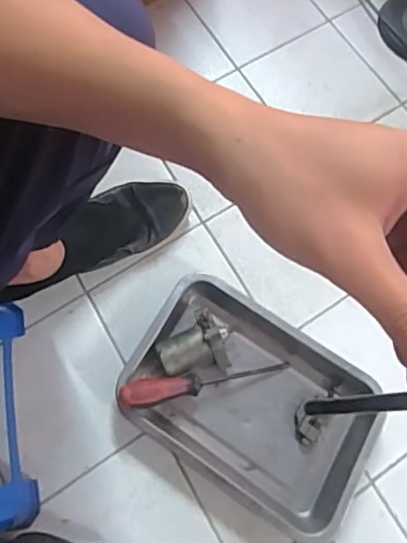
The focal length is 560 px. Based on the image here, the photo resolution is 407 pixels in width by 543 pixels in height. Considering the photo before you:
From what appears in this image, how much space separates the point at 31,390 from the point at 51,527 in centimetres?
15.7

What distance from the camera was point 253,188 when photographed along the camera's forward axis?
218mm

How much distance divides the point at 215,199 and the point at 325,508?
1.365 ft

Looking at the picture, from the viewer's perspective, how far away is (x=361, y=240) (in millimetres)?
210

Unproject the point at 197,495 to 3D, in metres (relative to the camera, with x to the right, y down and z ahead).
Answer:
(-0.011, 0.267, 0.788)

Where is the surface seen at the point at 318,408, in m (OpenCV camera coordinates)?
(0.053, 0.060, 0.289)

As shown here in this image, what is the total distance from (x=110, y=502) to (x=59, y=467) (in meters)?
0.08

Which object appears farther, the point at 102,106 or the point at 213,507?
the point at 213,507

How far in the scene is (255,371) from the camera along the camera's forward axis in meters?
0.81

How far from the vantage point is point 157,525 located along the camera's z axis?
78.1cm

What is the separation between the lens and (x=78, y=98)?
0.26 metres

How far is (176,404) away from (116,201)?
0.29 m

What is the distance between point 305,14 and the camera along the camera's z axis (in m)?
0.93

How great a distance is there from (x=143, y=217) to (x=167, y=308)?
13.2 cm

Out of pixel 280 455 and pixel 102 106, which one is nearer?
pixel 102 106

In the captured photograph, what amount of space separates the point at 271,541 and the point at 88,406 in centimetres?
27.4

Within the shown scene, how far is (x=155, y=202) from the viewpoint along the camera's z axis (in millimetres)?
824

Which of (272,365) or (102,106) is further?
(272,365)

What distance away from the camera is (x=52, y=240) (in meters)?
0.65

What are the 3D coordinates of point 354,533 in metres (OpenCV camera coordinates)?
(0.184, 0.309, 0.804)

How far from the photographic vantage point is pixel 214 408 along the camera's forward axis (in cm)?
81.3
